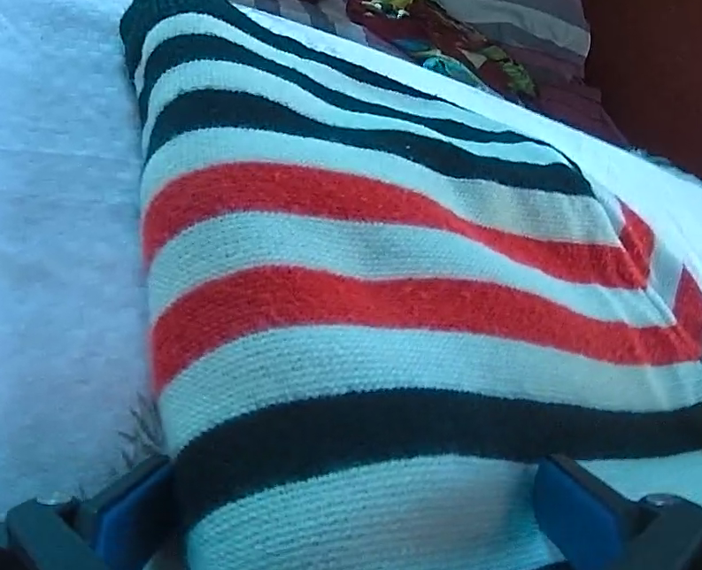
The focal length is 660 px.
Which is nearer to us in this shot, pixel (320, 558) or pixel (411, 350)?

pixel (320, 558)

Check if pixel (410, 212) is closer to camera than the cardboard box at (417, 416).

no cardboard box in this image

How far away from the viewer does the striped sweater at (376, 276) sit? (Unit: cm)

15.1

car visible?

no

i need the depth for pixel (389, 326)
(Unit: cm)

13.9

